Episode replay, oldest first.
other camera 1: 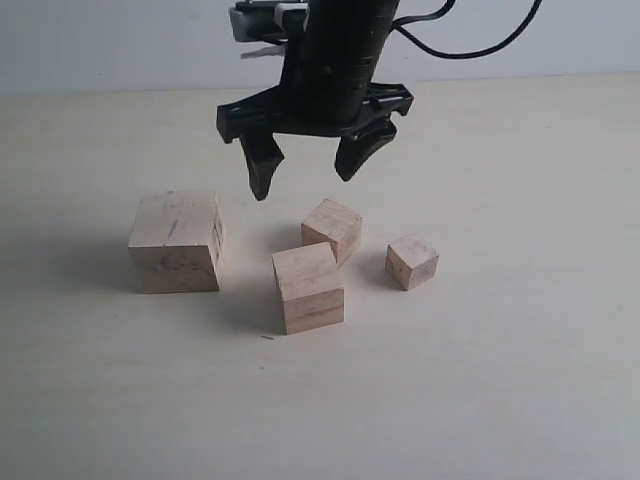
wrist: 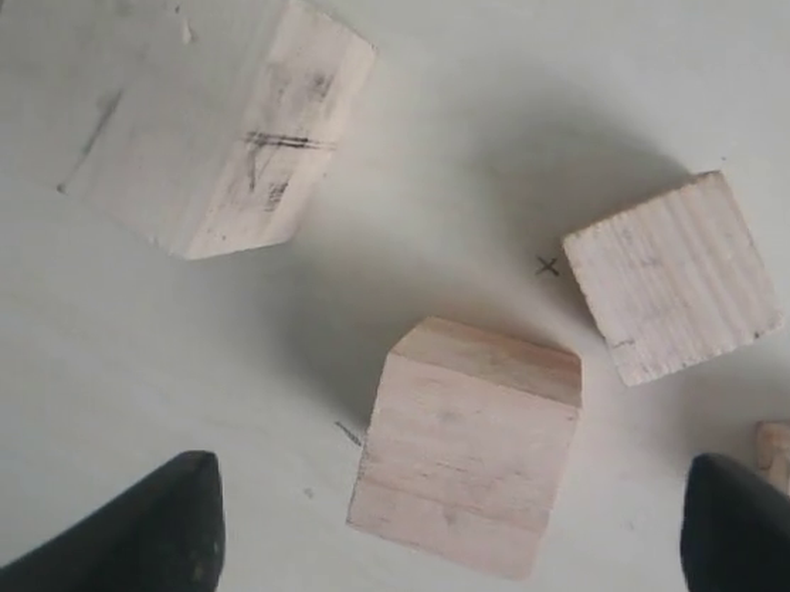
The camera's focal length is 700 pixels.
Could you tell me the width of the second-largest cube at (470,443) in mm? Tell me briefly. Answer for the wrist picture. It's about 60 mm across.
